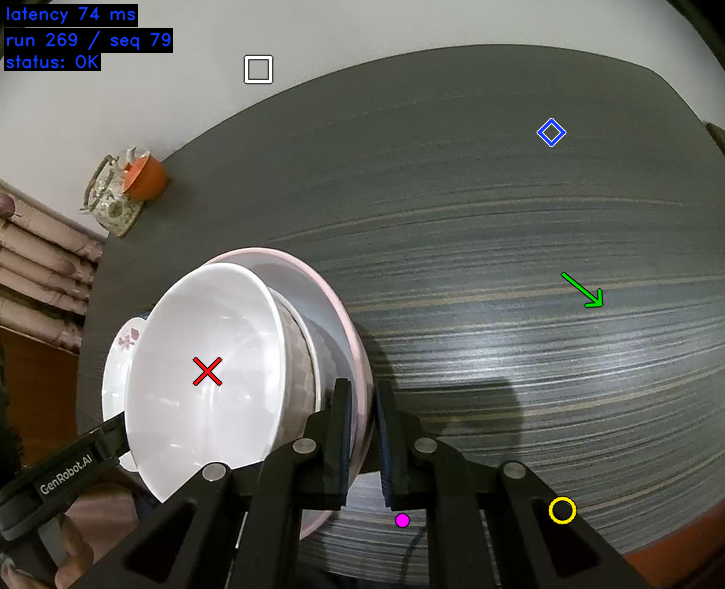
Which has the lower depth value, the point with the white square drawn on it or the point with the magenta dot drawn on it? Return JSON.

{"result": "point with the magenta dot drawn on it"}

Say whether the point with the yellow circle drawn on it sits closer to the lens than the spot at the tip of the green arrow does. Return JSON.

{"result": true}

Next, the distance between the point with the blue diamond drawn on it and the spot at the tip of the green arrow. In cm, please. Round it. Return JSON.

{"result_cm": 17}

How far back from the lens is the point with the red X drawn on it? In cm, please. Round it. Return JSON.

{"result_cm": 17}

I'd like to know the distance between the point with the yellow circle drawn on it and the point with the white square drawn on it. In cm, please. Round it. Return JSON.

{"result_cm": 53}

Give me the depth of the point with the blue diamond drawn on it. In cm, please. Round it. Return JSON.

{"result_cm": 20}

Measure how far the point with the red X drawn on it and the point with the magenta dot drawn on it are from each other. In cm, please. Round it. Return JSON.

{"result_cm": 16}

